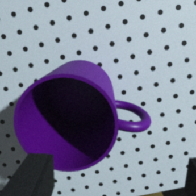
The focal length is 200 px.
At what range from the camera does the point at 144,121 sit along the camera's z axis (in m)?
0.183

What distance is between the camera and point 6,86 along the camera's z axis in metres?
0.258

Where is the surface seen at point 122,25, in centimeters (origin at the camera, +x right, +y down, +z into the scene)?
(3.0, -8.7, 23.1)

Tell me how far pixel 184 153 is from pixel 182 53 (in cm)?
13.8

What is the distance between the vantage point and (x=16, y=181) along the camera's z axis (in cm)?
7.5

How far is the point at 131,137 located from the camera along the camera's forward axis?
0.897ft

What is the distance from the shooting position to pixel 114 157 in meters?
0.283

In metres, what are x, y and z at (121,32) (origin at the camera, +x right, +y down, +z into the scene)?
(0.028, -0.080, 0.233)

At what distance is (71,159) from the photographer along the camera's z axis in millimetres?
187

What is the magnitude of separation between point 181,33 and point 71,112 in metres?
0.169

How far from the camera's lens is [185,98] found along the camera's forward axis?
0.836 feet

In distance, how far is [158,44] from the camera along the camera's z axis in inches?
9.30

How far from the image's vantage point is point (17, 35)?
0.238m

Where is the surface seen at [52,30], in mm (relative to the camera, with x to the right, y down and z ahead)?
(-55, -82, 235)
